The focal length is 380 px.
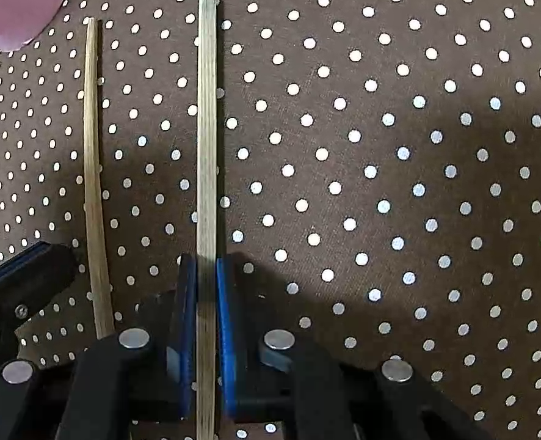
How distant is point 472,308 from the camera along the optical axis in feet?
0.354

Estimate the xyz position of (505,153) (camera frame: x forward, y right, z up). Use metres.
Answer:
(0.103, 0.077, 0.018)

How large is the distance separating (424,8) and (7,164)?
0.202 meters

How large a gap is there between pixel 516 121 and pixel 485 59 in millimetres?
23

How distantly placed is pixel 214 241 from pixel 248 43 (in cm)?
7.1

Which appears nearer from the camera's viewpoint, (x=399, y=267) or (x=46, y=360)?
(x=399, y=267)

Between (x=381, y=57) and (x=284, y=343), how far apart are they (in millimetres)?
93

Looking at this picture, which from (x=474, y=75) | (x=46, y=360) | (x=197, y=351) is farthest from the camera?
(x=46, y=360)

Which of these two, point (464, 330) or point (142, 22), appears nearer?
point (464, 330)

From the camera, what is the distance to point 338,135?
117 mm

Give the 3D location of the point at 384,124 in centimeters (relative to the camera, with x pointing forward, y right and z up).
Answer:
(11.3, 3.7, 2.9)

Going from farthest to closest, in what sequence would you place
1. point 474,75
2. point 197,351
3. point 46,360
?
1. point 46,360
2. point 197,351
3. point 474,75

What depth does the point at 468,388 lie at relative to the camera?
0.108m

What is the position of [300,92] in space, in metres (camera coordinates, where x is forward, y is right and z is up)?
(0.120, 0.011, 0.042)

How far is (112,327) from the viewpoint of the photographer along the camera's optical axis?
142 mm

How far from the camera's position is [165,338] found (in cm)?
7.0

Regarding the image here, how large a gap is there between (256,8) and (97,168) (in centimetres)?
9.0

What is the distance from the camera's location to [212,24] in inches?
4.89

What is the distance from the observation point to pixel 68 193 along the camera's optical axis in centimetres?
14.7

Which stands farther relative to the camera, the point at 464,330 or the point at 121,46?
the point at 121,46

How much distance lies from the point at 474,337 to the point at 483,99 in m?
0.076

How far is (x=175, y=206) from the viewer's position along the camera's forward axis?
0.437ft

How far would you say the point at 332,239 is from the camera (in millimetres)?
119
